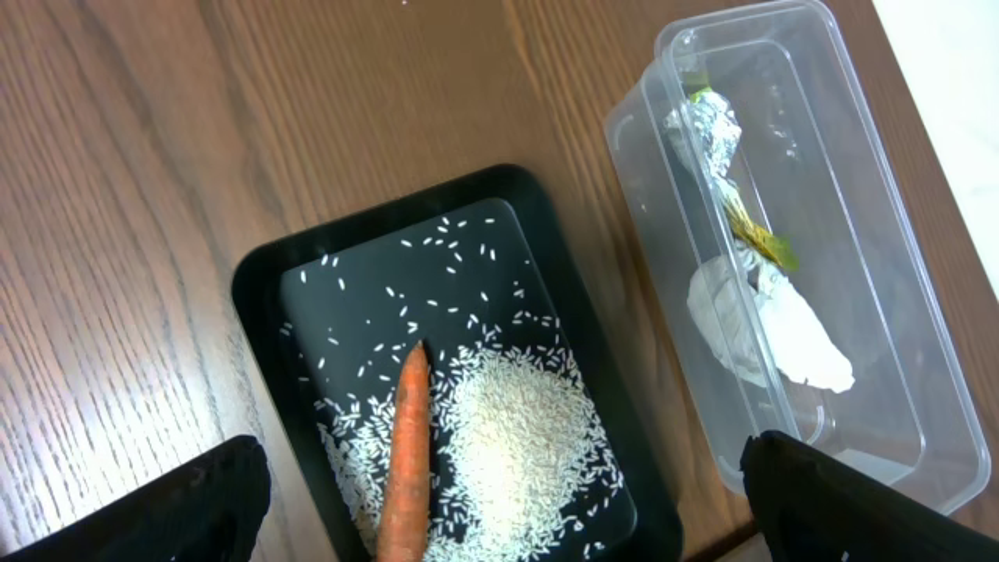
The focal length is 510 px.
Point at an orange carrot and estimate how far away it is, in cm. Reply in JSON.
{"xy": [405, 453], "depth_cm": 29.1}
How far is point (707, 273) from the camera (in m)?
0.299
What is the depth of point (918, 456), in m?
0.327
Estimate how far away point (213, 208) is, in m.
0.295
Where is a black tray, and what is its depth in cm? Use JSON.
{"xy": [256, 305], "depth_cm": 28.7}
